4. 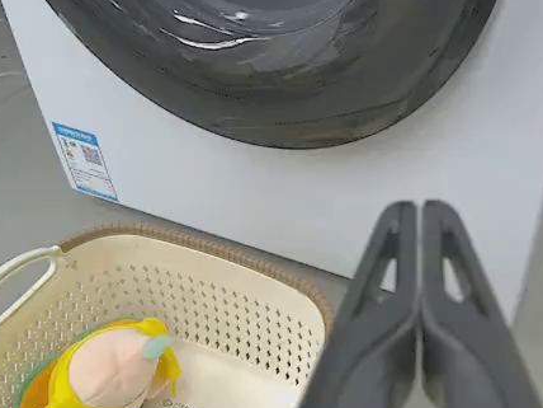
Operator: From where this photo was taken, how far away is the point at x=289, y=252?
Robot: 76.5 cm.
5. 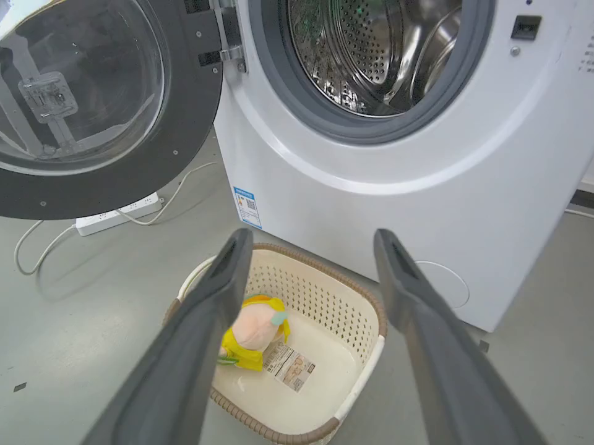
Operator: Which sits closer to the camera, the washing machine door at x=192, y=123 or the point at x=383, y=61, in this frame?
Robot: The washing machine door at x=192, y=123.
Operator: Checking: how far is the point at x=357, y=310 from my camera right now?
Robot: 48.5 cm.
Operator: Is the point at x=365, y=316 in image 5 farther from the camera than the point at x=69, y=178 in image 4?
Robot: No.
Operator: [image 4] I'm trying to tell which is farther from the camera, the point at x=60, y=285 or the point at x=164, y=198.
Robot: The point at x=164, y=198.
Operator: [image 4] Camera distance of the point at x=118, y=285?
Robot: 69.7 cm.
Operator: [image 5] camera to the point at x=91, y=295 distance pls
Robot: 71.8 cm.
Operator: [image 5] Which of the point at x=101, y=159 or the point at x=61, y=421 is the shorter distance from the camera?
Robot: The point at x=101, y=159.
